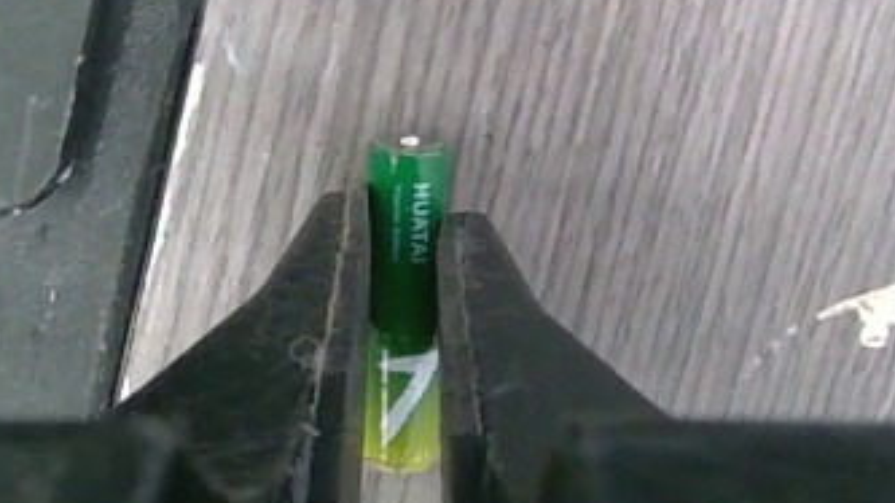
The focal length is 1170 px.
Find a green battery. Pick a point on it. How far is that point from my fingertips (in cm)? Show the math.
Where the fingertips would meet: pixel (404, 227), depth: about 14.9 cm
Green battery: pixel (409, 160), depth: about 14.0 cm
Forward = object depth - fingertip depth = 14.0 - 14.9 = -0.9 cm
Right of the fingertips: about 0.1 cm
Down from the fingertips: about -0.9 cm
Distance = sqrt(forward^2 + right^2 + down^2) = sqrt((-0.9)^2 + 0.1^2 + (-0.9)^2) = 1.3 cm
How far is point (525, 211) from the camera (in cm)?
15.4
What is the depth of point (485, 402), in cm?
8.2
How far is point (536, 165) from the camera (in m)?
0.153
